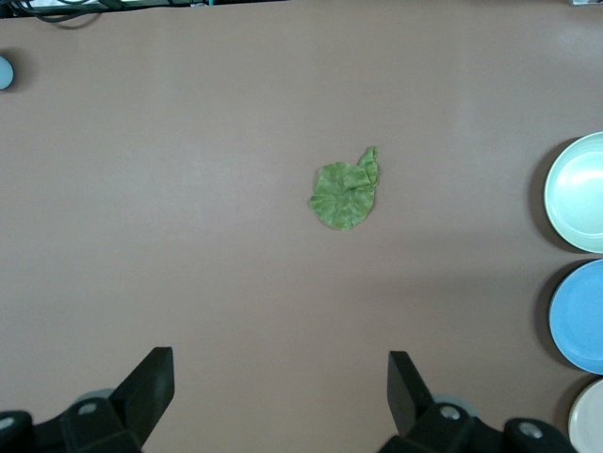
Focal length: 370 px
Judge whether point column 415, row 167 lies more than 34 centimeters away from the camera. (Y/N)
Y
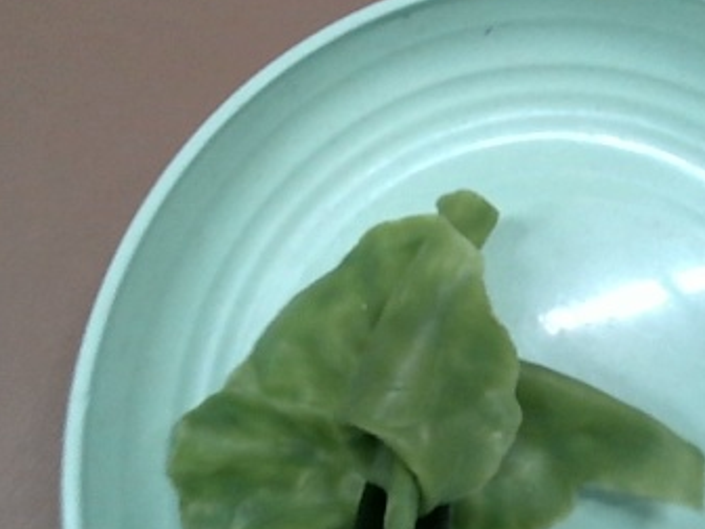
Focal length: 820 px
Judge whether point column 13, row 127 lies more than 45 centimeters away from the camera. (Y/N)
N
